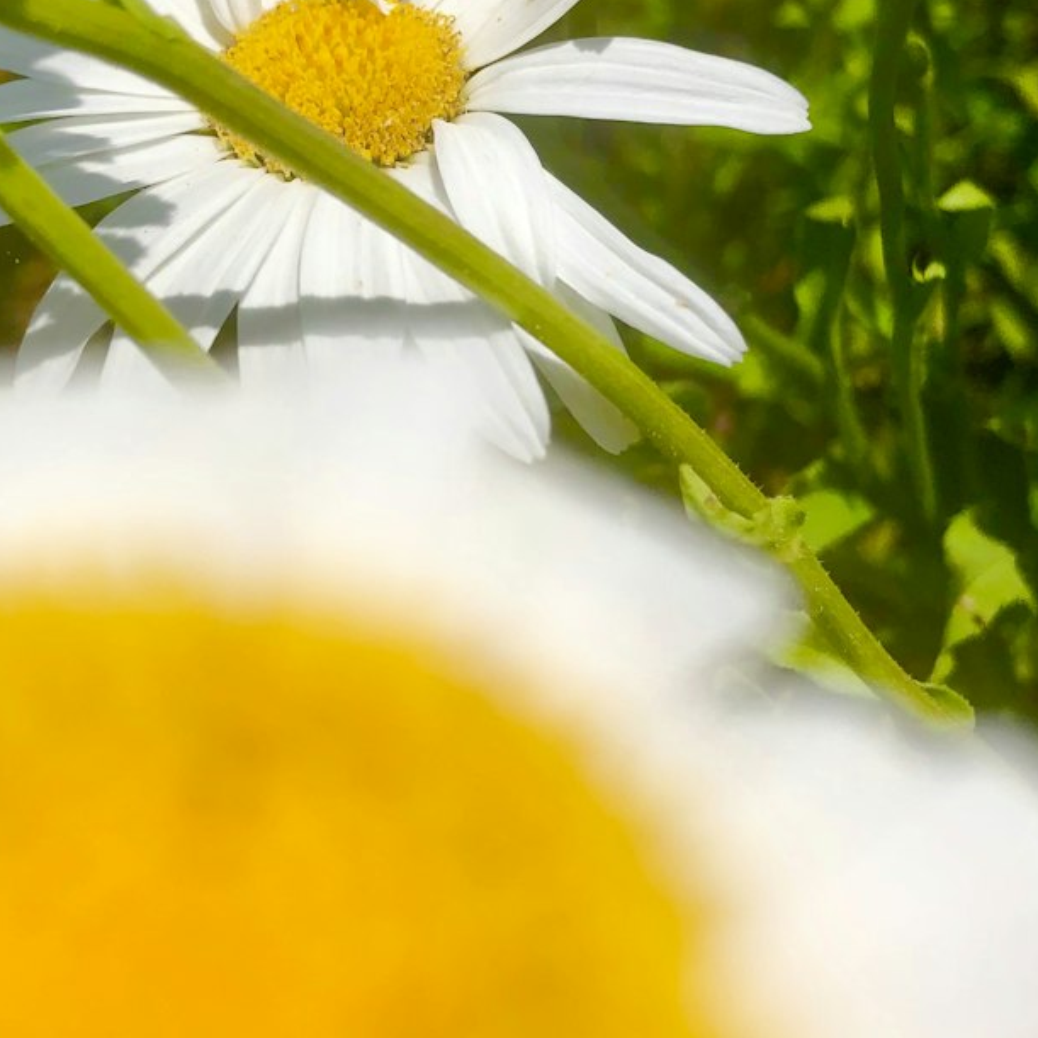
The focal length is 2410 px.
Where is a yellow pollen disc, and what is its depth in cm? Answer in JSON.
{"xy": [355, 70], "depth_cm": 21.0}
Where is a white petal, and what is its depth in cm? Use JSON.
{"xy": [641, 87], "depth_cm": 20.4}
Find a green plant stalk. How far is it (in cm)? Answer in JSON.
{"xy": [891, 121], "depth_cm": 21.9}
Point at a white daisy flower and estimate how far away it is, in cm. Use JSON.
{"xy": [374, 102], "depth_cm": 20.9}
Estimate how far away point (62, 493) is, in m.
0.118
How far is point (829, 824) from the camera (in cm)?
11.2
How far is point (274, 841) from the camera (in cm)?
10.8
